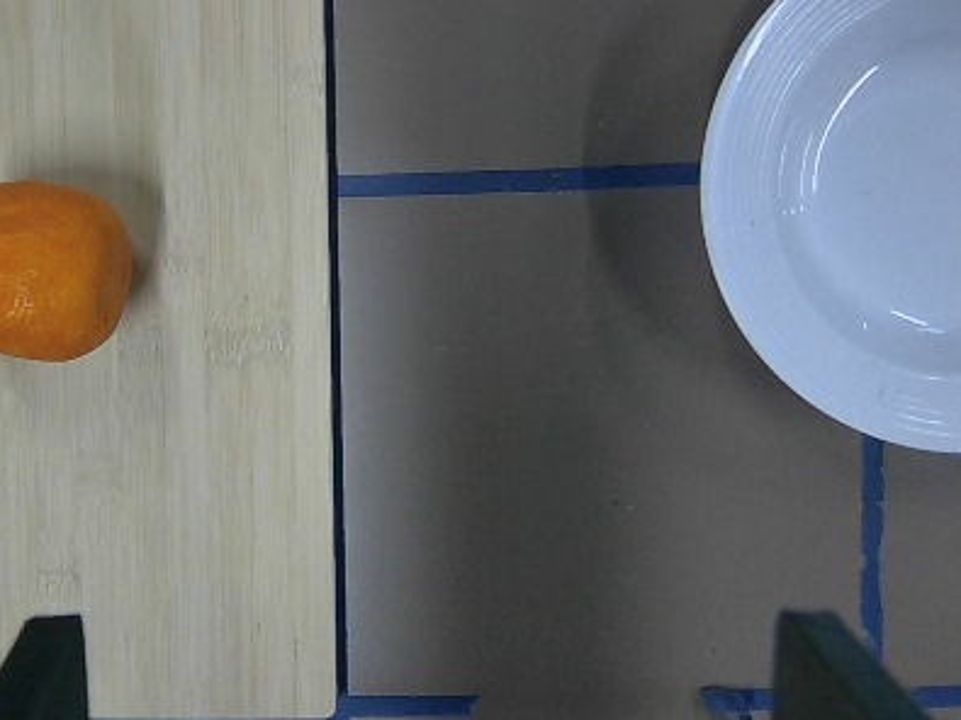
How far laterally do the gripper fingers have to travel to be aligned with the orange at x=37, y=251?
Should be 12.6 centimeters to the left.

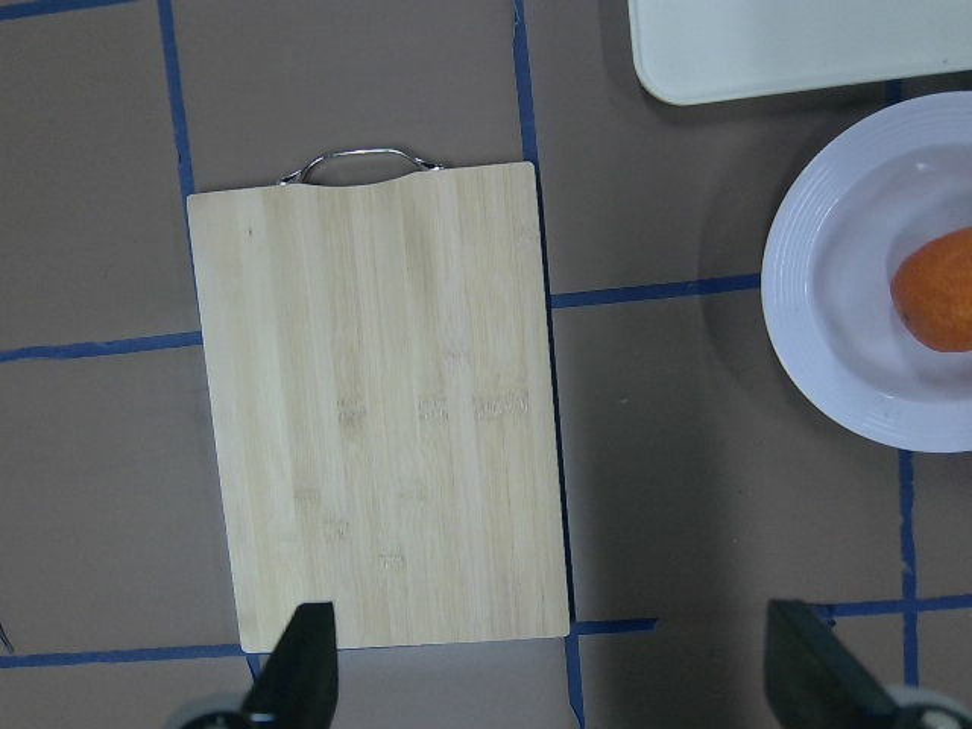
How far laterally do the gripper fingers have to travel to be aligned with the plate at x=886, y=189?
Should be 23.9 centimeters to the right.

